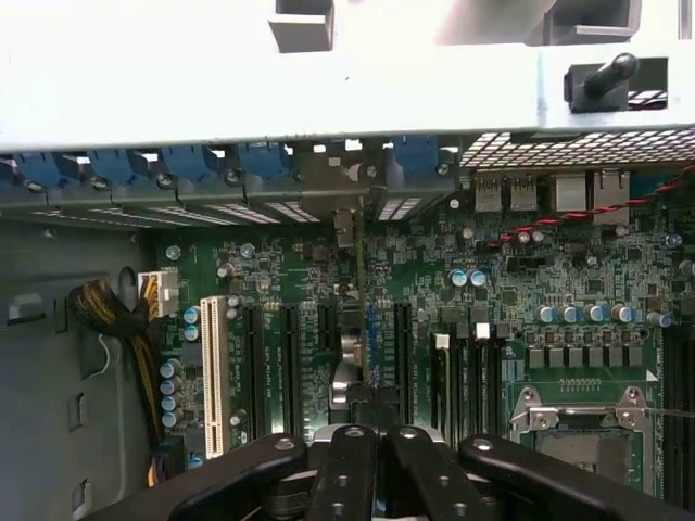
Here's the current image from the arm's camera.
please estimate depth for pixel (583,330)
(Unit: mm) 229
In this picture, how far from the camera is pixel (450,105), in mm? 83
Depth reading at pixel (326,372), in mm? 236
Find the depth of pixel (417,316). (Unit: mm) 232
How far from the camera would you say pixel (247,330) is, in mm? 231
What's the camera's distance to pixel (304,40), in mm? 229
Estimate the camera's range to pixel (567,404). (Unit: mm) 230
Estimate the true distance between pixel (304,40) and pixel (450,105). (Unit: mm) 177
